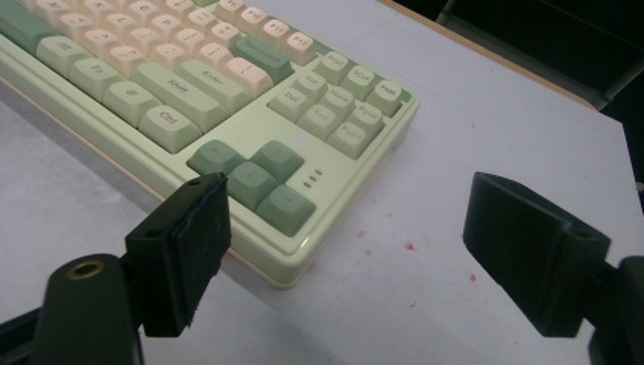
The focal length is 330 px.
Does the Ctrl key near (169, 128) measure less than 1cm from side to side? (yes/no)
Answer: no
